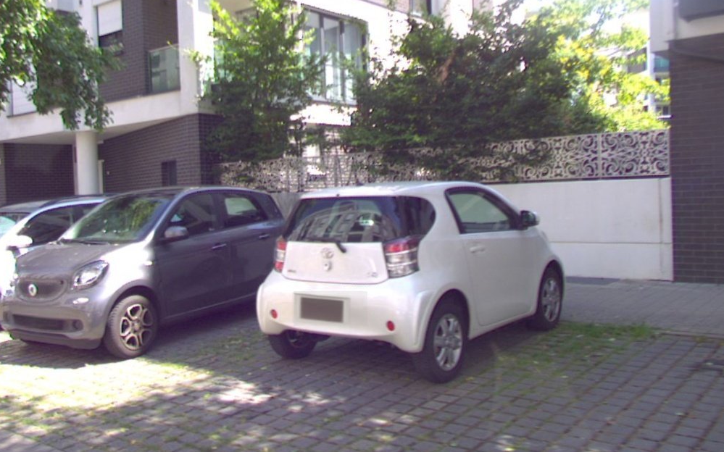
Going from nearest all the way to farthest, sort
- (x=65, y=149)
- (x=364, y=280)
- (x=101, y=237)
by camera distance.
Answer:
(x=364, y=280), (x=101, y=237), (x=65, y=149)

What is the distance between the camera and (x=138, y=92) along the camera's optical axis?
625 inches

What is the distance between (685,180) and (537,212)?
4139mm

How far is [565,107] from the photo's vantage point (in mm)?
10561

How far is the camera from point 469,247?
5.71 m

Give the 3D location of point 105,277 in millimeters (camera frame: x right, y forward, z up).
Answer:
(-2313, 6328, -452)

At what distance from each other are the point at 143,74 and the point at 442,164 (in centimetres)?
786

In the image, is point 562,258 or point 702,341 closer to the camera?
point 702,341

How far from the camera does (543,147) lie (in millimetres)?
10959

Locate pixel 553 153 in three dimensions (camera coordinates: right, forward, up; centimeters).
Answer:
(275, 1079, 103)

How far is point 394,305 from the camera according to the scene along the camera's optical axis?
5.16 m

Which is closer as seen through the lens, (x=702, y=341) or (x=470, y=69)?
(x=702, y=341)

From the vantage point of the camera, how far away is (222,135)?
47.1 ft

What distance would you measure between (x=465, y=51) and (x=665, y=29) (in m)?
2.99

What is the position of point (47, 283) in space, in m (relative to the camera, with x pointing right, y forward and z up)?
(-2.87, 6.37, -0.51)

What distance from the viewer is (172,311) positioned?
22.9ft

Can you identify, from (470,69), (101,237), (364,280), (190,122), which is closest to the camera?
(364,280)

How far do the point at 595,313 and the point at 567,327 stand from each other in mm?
724

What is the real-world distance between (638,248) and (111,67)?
802cm

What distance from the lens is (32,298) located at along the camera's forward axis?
649 centimetres

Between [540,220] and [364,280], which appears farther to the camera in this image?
[540,220]

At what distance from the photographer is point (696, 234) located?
9.51m

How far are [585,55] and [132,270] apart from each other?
7.93 meters
